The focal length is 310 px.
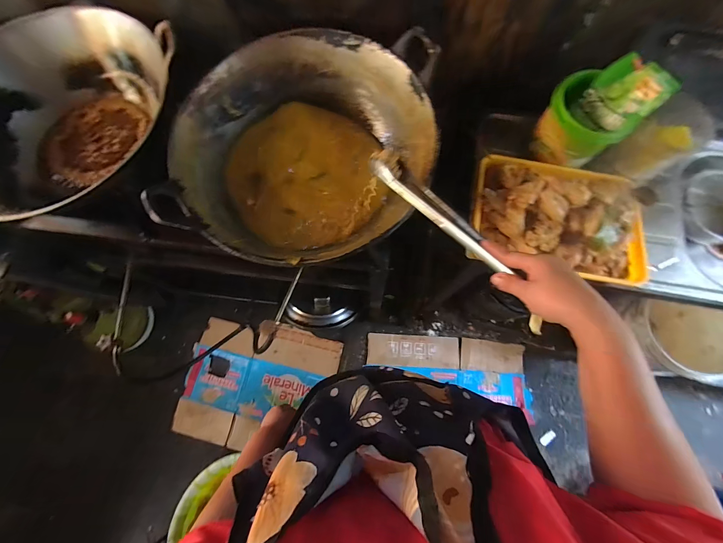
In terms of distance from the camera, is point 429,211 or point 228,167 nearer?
point 429,211

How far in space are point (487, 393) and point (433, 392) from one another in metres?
1.086

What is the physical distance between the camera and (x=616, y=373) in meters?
0.291

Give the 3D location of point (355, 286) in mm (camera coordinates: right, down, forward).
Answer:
(-20, 49, 1005)

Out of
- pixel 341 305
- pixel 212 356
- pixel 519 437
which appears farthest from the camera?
pixel 212 356

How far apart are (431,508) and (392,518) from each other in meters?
0.037

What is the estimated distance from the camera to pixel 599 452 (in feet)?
1.037

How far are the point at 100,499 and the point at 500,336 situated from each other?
2.112m

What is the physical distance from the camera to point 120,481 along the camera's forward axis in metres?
1.595

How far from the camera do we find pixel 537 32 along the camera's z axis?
0.659 meters

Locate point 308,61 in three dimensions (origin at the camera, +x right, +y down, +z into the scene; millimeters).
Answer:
(-128, -510, 742)

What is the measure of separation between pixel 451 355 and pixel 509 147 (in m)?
0.855

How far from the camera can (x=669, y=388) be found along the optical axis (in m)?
1.276

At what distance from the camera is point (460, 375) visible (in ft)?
4.308

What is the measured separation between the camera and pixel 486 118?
0.820 meters

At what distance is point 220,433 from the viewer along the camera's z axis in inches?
52.40

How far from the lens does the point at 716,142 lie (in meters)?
0.783

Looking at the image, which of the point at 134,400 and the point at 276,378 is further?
the point at 134,400

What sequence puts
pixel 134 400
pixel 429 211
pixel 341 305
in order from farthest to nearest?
pixel 134 400
pixel 341 305
pixel 429 211

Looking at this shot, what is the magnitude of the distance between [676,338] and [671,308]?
110 millimetres

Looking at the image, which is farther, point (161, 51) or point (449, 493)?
point (161, 51)

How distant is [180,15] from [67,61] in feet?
1.189

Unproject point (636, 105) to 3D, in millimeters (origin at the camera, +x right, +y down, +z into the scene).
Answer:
(535, -323, 593)
